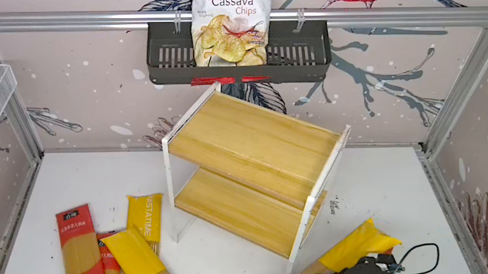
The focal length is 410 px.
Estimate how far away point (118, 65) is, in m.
1.069
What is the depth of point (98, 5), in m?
0.951
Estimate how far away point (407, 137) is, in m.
1.242
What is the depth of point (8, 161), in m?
1.153
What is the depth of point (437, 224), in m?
1.077
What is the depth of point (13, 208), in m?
1.167
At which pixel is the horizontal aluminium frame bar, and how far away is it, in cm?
(396, 13), 94.2 cm
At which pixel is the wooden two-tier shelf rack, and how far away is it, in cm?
(255, 173), 73.7 cm
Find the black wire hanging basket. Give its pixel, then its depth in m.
(293, 49), 0.966 m
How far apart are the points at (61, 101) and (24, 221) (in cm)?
34.1
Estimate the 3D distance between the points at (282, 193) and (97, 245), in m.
0.508
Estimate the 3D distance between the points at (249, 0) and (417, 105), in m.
0.617
